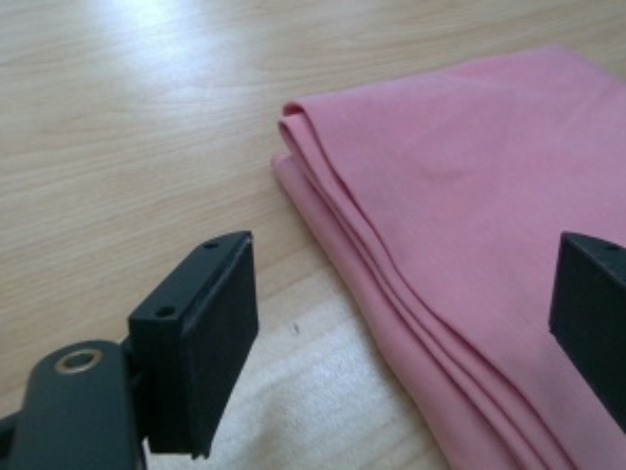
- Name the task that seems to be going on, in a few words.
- Folding or handling a pink cloth
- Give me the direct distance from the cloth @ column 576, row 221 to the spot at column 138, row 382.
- 12.8 centimetres.
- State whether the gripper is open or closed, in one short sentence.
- The gripper is open.
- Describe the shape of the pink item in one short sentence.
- It is a flat, roughly rectangular shape with layered folds along one edge.
